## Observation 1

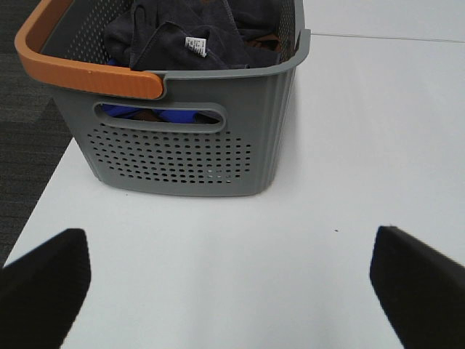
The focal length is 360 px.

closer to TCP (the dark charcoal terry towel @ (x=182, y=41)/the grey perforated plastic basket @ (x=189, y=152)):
The grey perforated plastic basket.
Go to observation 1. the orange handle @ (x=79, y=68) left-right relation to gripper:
Left.
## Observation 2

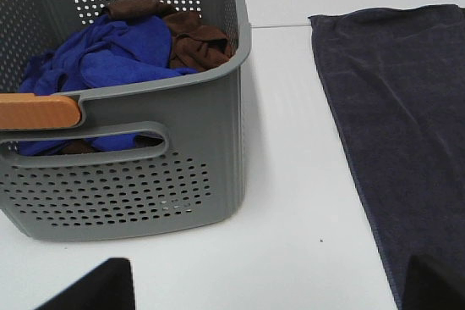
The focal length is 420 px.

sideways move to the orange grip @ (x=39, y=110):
Left by 145 millimetres.
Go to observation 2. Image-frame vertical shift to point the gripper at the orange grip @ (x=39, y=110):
Up.
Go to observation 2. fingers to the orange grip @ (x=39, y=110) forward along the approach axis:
168 millimetres.
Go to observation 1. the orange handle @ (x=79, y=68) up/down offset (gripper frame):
Up by 38 millimetres.
